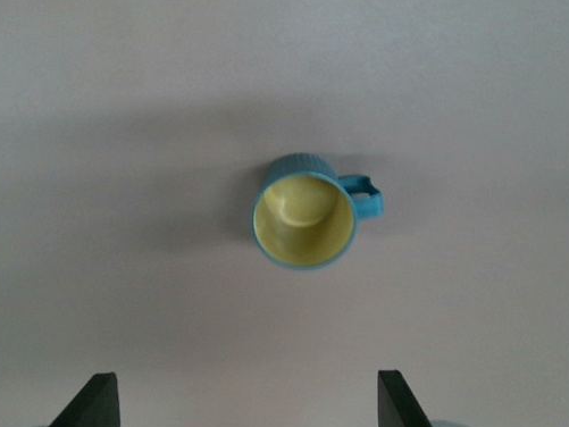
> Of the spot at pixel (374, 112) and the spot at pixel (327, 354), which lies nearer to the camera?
The spot at pixel (374, 112).
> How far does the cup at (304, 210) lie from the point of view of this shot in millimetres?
Around 436 millimetres.
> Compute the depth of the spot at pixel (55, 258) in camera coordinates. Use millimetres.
Around 459 millimetres.
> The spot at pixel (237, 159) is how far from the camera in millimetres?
Around 424 millimetres.
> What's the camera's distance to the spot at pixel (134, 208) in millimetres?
Around 440 millimetres.
